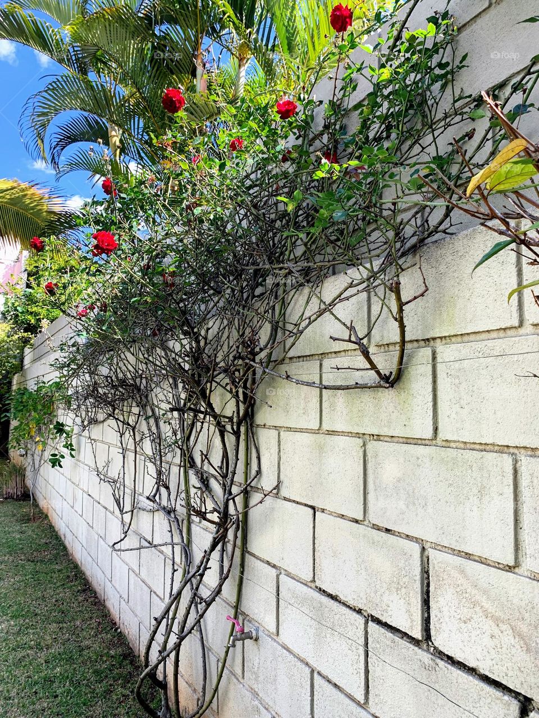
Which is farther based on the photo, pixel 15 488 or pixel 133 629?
pixel 15 488

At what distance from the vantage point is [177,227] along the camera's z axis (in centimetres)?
201

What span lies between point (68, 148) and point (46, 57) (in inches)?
53.1

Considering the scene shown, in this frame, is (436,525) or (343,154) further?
(343,154)

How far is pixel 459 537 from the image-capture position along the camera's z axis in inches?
41.0

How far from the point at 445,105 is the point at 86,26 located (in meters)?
4.76

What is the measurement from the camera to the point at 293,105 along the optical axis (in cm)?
148

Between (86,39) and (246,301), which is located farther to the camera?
(86,39)

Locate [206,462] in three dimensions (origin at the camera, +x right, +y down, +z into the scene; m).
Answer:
(-0.28, 0.45, 2.18)

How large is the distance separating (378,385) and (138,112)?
514 centimetres

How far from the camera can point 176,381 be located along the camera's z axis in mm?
2344

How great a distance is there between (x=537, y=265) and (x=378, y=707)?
1.09 metres

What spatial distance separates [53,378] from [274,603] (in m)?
4.39

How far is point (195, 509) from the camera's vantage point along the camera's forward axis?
199 centimetres

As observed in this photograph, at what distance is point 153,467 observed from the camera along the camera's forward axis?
282 cm

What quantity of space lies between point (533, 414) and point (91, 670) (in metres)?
2.87

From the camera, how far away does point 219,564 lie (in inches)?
77.2

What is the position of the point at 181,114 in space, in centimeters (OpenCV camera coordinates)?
(-33, -90, 185)

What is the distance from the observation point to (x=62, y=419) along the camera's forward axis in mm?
5781

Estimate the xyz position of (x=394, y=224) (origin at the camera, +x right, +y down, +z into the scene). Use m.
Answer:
(0.30, -0.33, 1.21)

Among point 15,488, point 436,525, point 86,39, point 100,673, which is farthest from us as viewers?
point 15,488

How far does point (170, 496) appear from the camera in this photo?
2.50 metres

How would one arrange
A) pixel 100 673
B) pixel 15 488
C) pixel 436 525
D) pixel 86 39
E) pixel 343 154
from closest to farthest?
pixel 436 525, pixel 343 154, pixel 100 673, pixel 86 39, pixel 15 488
